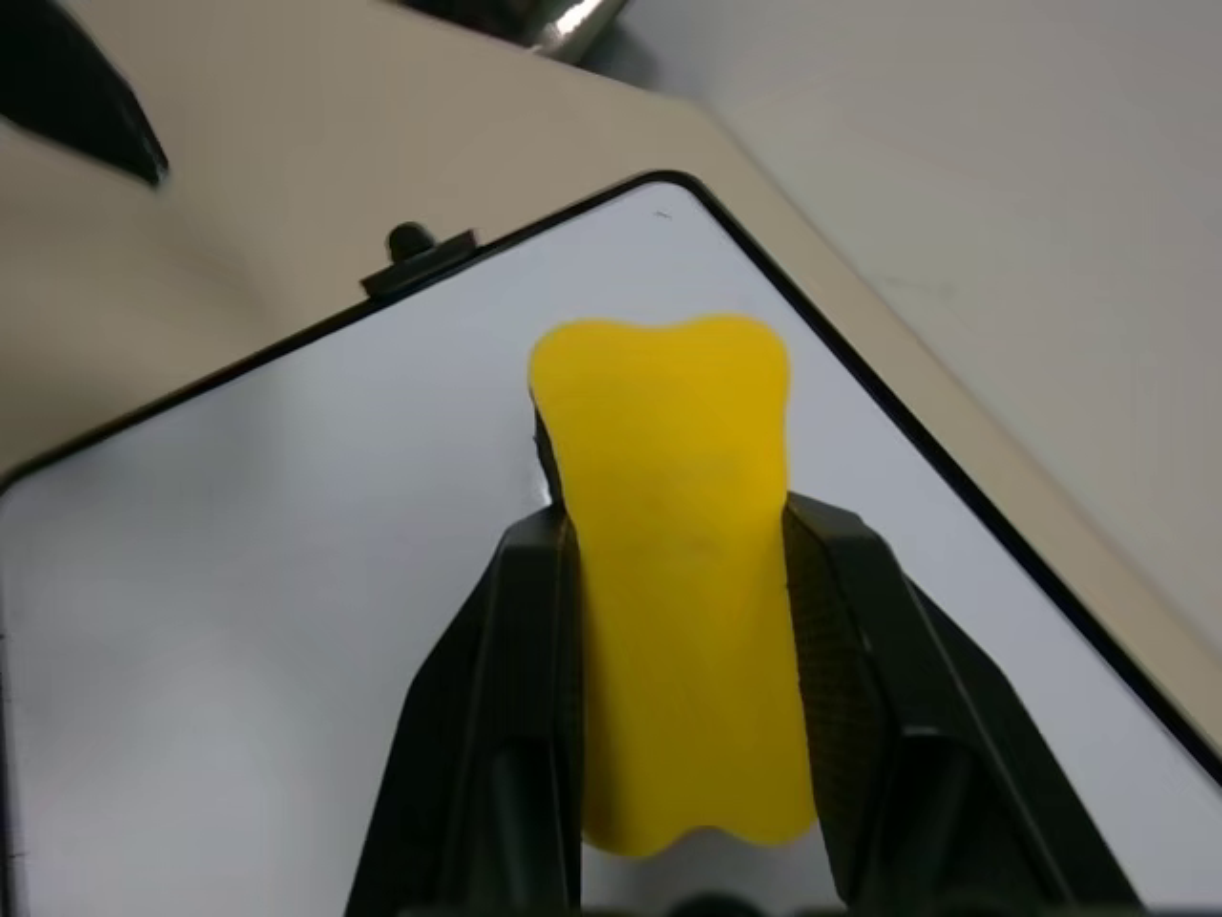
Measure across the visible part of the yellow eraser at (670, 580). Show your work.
Real span ≈ 6.5 cm
Endpoints: (656, 329), (685, 832)
Span in the image = sqrt((685 - 656)^2 + (832 - 329)^2) = 504 px
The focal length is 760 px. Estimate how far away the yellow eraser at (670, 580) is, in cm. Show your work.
Depth = focal length * real span / span in the image = 760 * 6.5 / 504 = 9.8 cm
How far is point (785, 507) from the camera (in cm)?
9.7
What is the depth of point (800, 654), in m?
0.088
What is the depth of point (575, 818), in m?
0.067
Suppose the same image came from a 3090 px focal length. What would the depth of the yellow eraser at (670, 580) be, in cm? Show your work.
Depth = focal length * real span / span in the image = 3090 * 6.5 / 504 = 39.9 cm
